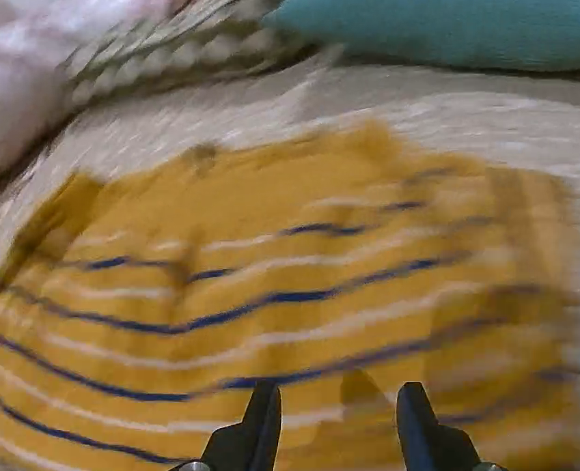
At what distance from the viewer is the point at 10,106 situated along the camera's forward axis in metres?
0.559

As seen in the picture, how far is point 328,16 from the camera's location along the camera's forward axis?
1.244ft

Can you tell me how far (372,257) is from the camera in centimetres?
23.0

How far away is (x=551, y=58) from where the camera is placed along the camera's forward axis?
1.084 feet

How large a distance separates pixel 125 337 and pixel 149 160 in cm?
26.6

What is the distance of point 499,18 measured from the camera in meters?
0.319

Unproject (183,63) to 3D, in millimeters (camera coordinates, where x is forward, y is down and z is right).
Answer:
(488, -218, -137)

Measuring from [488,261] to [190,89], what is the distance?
488mm

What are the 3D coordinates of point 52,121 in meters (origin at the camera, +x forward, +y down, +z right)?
(0.660, -0.215, -0.433)

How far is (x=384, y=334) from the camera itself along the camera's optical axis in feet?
0.637

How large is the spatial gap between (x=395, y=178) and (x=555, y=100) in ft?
0.700

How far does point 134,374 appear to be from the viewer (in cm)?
22.5

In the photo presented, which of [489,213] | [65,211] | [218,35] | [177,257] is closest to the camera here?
[489,213]

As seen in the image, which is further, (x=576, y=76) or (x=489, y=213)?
(x=576, y=76)

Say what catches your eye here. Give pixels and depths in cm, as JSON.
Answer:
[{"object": "teal pillow", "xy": [474, 4], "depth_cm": 32.1}, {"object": "garment", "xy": [274, 304], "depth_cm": 22.7}]

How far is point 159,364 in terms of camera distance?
22.5cm

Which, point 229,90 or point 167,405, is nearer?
point 167,405

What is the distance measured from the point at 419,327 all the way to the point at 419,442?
11.1 cm
